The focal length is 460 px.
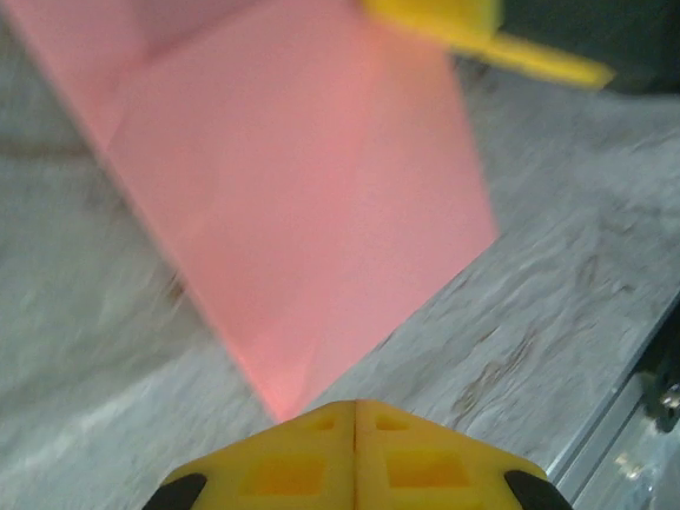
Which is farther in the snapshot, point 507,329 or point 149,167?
point 507,329

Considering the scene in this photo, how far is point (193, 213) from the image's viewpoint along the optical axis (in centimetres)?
10.5

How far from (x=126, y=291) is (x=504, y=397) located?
0.156 metres

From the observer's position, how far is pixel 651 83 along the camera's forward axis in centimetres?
8.9

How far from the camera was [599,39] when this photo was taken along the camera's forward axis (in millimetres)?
87

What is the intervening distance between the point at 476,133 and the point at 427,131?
0.073 ft

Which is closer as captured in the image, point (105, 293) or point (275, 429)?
point (275, 429)

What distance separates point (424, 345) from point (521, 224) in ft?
0.197

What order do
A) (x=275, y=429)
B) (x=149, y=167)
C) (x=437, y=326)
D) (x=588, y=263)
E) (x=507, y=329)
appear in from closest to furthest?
(x=275, y=429) < (x=149, y=167) < (x=437, y=326) < (x=507, y=329) < (x=588, y=263)

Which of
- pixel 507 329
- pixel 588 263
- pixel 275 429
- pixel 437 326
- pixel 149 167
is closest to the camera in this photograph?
pixel 275 429

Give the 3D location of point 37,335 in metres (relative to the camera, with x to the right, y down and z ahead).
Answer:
(-0.061, 0.016, 0.093)

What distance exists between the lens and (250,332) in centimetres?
11.9

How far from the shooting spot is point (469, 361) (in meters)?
0.173

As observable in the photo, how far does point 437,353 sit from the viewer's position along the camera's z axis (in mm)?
162

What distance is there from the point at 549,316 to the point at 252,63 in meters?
0.160

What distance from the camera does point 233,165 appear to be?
0.108 meters

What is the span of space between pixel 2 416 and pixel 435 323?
0.120 meters

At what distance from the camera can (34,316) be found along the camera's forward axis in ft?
0.301

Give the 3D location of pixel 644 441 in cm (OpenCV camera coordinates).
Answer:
(19.5, 11.9, 29.2)

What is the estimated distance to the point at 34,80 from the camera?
84 millimetres

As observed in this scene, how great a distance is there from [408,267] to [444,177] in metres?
0.031

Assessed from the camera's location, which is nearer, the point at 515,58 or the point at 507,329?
the point at 515,58

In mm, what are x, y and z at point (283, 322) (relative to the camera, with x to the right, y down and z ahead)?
(-15, 18, 124)
